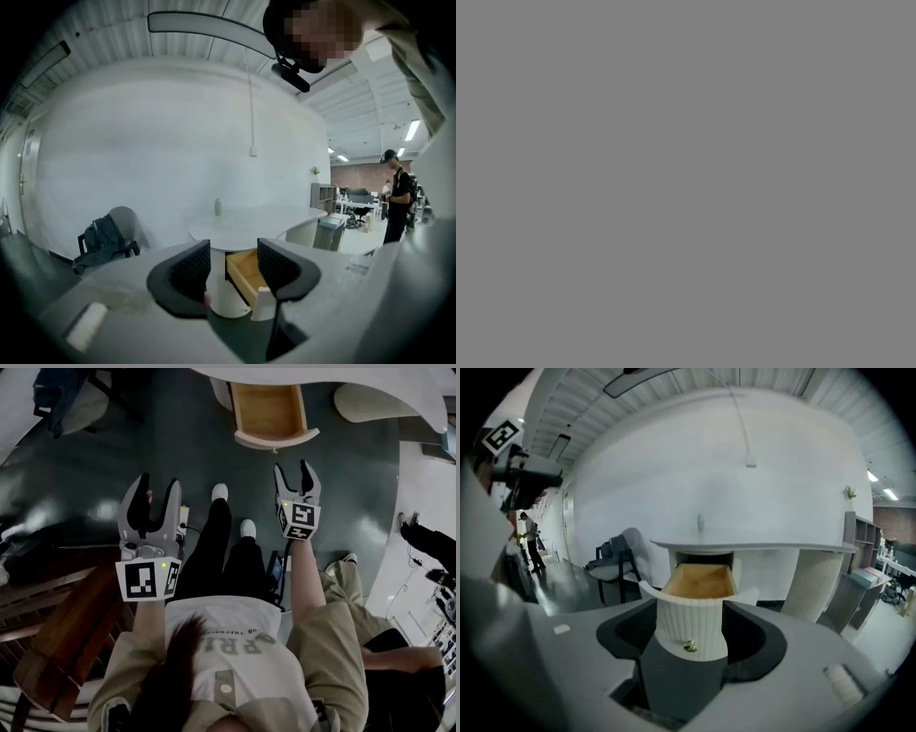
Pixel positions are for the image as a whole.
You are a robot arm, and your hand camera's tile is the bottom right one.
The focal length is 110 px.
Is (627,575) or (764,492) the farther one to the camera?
(627,575)

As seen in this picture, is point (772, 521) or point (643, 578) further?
point (643, 578)

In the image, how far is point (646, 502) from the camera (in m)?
0.983

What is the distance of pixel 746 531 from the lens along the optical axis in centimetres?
80.1

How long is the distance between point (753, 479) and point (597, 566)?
5.216 ft

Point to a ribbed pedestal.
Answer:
[814,582]

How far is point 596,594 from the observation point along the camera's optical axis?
104.1 cm

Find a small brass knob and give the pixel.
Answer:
[690,646]

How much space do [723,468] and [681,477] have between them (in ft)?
1.192

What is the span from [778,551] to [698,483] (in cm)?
88.3

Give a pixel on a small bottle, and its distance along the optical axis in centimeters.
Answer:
(700, 522), 72.2 centimeters

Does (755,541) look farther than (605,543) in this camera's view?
No

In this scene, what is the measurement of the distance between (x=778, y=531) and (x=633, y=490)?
143.1 cm

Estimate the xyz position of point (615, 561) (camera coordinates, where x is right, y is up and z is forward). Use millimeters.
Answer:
(-776, -143, 1002)

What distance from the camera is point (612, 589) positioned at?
1.196m

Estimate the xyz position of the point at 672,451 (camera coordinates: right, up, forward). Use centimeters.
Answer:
(-15.4, 90.1, 80.1)

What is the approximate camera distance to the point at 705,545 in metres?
0.302

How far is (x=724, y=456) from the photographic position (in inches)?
27.81

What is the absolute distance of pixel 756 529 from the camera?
2.553 feet

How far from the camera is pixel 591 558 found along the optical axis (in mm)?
1501
